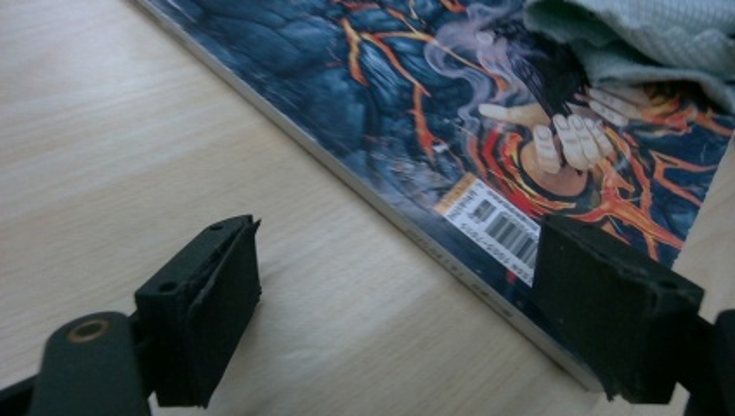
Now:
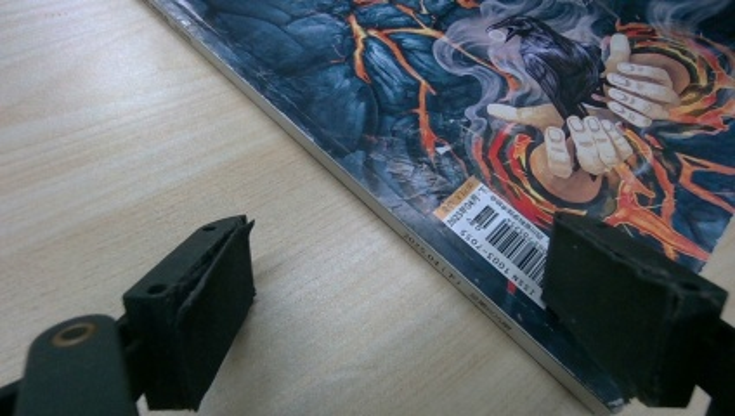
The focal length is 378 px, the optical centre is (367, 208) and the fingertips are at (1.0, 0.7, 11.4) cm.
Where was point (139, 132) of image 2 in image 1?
[109, 119]
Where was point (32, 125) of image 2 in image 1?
[0, 109]
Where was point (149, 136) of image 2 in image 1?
[119, 123]
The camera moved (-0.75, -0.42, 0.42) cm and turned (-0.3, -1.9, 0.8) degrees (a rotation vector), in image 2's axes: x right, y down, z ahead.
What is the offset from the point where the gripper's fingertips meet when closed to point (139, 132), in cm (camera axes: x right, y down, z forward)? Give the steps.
Same point in image 1: (109, 119)
Lens distortion: small
Without the rotation = (109, 119) rotated by (0.3, 1.9, -0.8) degrees = (125, 122)
Disparity in x = 125 - 139 = -14 px
Pixels from centre = 125 - 367 = -242 px
Depth = (focal length * move right - pixels from centre * move ahead) / disparity = (378 * (-0.75) - (-242) * 0.42) / (-14) = (-283.5 - (-101.64)) / (-14) = -181.86 / (-14) = 13.0 cm
Right of the camera = (x - centre x) * depth / focal length = (139 - 367) * 13.0 / 378 = -7.8 cm
Down from the camera = (y - centre y) * depth / focal length = (132 - 208) * 13.0 / 378 = -2.6 cm
From the fingertips = (right, down, depth) - fingertips = (-7.8, -2.6, 13.0) - (1.0, 0.7, 11.4) = (-8.8, -3.3, 1.6) cm
Between the fingers? no
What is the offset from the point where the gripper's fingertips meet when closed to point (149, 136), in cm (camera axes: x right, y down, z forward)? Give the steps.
Same point in image 1: (119, 123)
Lens distortion: small, but the shift is too small to rely on once the turn is undone
Depth by eye ≈ 12.5 cm
Right of the camera = (x - centre x) * depth / focal length = (149 - 367) * 12.5 / 378 = -7.2 cm
Down from the camera = (y - centre y) * depth / focal length = (136 - 208) * 12.5 / 378 = -2.4 cm
From the fingertips = (right, down, depth) - fingertips = (-7.2, -2.4, 12.5) - (1.0, 0.7, 11.4) = (-8.2, -3.1, 1.1) cm
Between the fingers? no
